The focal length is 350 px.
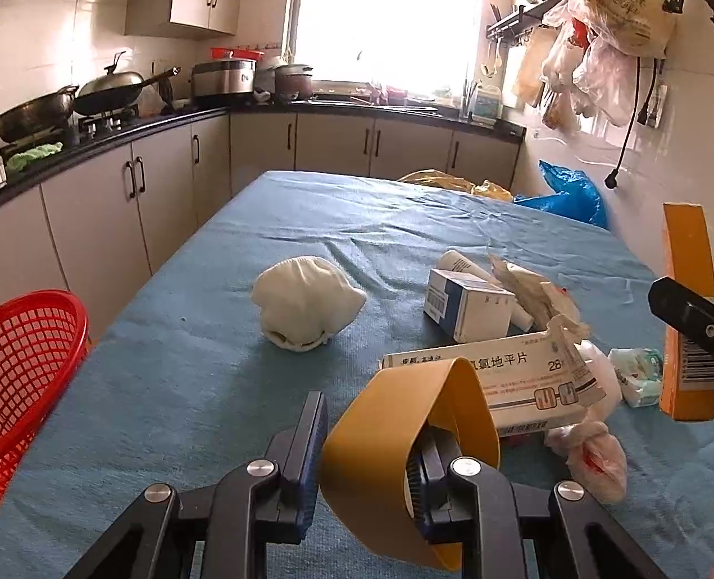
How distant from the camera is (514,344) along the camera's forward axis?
17.0 centimetres

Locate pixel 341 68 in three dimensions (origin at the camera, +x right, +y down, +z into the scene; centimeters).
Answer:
(-10.4, -139.1, 183.7)

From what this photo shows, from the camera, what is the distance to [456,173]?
1.54 meters

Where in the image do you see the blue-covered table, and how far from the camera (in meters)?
(231, 253), 0.319 meters

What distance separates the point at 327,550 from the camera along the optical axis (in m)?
0.12

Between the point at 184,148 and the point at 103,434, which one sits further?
the point at 184,148

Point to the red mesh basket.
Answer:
(1, 382)

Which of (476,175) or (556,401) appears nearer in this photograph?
(556,401)

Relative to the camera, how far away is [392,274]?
0.32 m

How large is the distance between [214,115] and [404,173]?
0.94 m

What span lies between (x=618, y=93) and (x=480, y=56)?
4.212 feet

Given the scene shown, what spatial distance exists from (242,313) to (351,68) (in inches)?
83.13

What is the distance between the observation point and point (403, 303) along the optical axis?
27.9cm

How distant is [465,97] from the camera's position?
5.769 feet

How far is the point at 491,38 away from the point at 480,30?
0.10m

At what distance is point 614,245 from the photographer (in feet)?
1.67

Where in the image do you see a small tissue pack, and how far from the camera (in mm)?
[639,377], 201 mm

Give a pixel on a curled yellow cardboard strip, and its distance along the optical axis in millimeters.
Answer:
(399, 458), 78 millimeters

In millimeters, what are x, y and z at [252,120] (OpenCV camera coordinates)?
(-514, -840, 1502)

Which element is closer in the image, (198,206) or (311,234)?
(311,234)

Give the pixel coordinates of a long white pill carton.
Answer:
(512,388)

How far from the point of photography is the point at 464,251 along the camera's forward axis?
0.38m

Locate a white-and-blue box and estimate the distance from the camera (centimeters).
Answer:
(470,304), 19.8 centimeters
